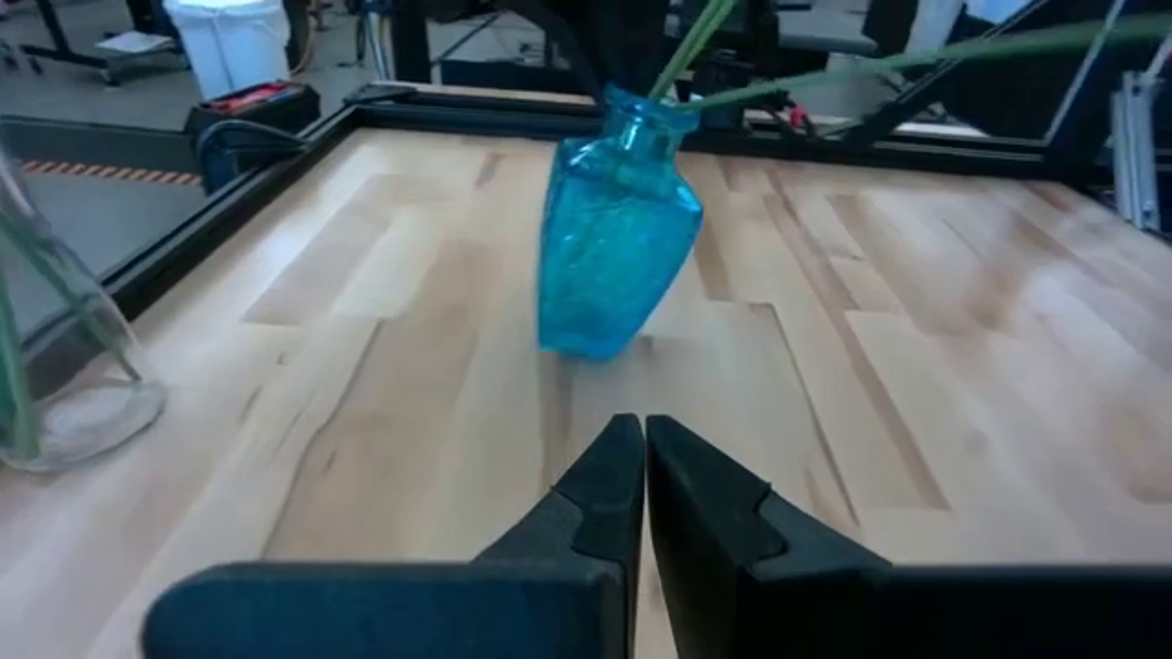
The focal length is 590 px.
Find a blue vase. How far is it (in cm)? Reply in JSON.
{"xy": [625, 211], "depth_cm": 25.7}
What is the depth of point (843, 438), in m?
0.279
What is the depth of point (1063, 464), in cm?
27.5
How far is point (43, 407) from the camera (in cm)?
22.4
